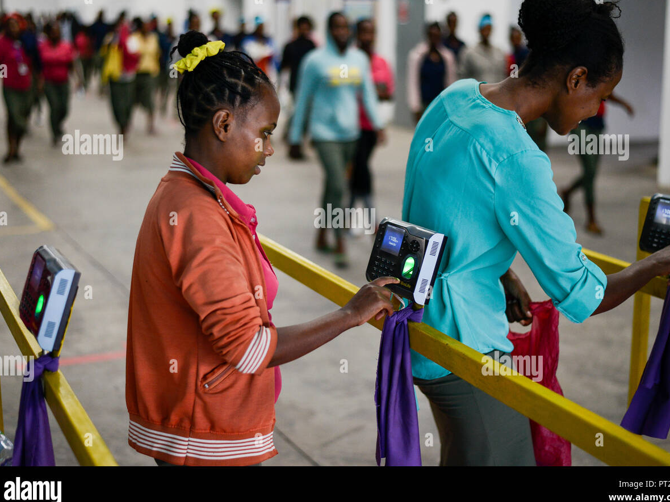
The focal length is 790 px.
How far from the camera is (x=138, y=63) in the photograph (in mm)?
12668

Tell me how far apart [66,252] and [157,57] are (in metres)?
7.46

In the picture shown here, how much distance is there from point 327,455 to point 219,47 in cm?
222

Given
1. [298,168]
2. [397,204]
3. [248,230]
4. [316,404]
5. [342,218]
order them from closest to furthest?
[248,230], [316,404], [342,218], [397,204], [298,168]

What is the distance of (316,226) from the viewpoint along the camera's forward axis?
7208 millimetres

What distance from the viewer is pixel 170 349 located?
5.57 feet

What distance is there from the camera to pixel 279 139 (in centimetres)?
1421

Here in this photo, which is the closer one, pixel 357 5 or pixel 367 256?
pixel 367 256

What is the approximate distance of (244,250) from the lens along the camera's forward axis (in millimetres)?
1686

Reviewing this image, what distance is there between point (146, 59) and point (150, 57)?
0.10 m

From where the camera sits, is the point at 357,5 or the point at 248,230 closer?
the point at 248,230

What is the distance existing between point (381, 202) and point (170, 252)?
6.99m

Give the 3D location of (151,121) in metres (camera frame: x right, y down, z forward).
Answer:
(-3.13, -2.21, 13.55)

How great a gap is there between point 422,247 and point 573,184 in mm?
5969

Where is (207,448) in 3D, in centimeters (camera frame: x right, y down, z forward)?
(-28, 43, 174)

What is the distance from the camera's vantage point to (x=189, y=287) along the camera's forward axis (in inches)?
60.9

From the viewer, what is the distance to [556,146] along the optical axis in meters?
12.3

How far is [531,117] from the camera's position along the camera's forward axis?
1972mm

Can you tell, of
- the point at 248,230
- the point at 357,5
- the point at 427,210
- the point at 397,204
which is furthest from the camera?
the point at 357,5

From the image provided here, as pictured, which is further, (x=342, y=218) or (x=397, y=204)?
(x=397, y=204)

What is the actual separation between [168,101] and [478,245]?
17.3 metres

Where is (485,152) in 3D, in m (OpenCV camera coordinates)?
(0.35, -0.23, 1.85)

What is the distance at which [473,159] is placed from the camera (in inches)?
74.0
